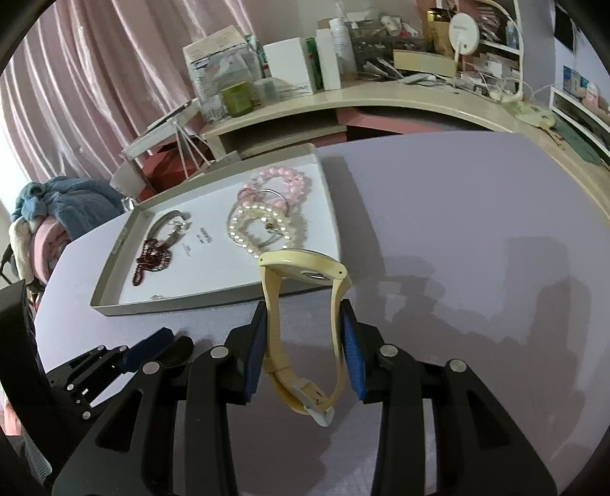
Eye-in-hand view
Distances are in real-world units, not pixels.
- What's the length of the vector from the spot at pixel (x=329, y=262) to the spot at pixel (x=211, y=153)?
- About 62.5 cm, straight-line.
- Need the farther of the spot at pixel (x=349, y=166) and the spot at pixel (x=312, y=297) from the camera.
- The spot at pixel (x=349, y=166).
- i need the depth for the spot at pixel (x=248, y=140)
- Close to 63.0 cm.
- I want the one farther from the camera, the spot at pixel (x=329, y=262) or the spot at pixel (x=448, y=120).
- The spot at pixel (x=448, y=120) sits farther back.
